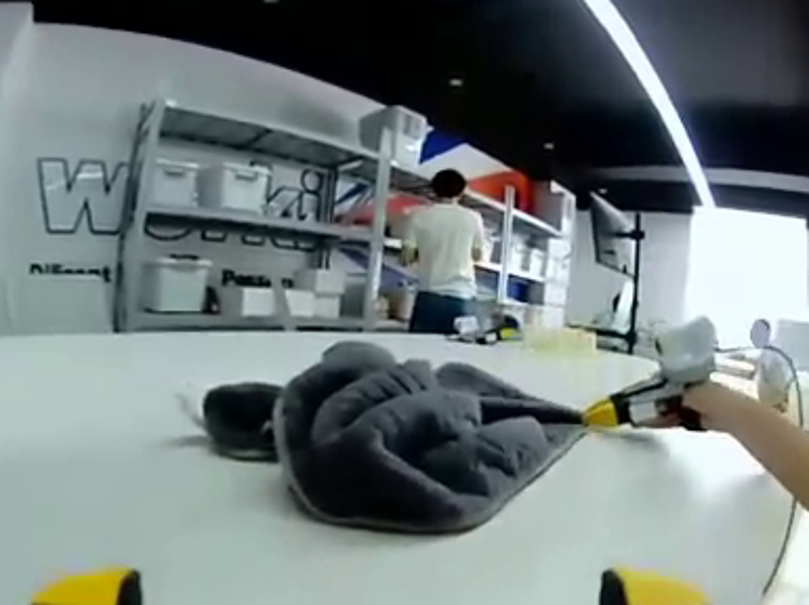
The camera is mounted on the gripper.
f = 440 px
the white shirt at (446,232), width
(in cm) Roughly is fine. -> Close to 41 centimeters.
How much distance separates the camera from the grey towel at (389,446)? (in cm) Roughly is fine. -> Approximately 26 centimeters.
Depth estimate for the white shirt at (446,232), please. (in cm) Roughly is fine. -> 252 centimeters.
